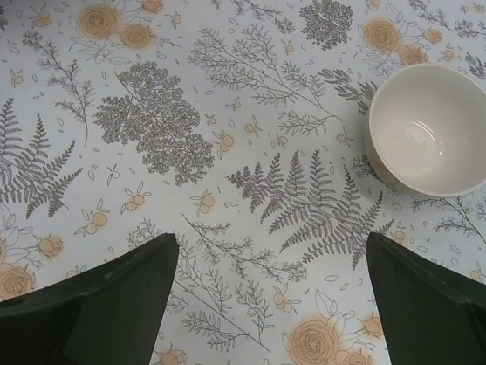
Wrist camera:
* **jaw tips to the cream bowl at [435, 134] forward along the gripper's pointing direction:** 18.2 cm
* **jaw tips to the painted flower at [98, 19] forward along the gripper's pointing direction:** 26.7 cm
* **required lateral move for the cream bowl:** right
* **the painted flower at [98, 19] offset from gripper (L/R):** left 17.4 cm
